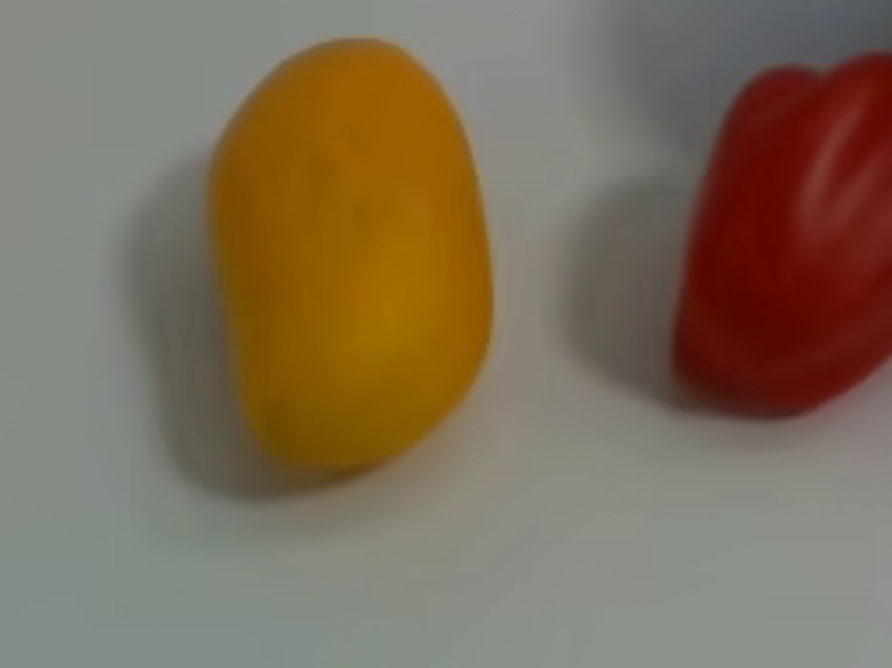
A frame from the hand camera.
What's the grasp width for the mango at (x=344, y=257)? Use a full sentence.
Measured across, the mango at (x=344, y=257) comes to 5.3cm.
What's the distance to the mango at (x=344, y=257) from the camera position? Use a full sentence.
In camera coordinates, the mango at (x=344, y=257) has a depth of 39.5cm.
